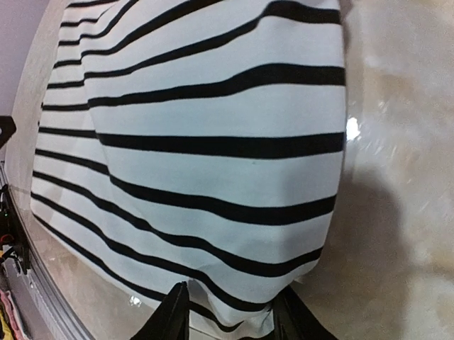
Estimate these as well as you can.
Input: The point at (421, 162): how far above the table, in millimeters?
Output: It's 0 millimeters up.
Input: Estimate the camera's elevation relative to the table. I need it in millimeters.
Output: The camera is at 97 millimeters.
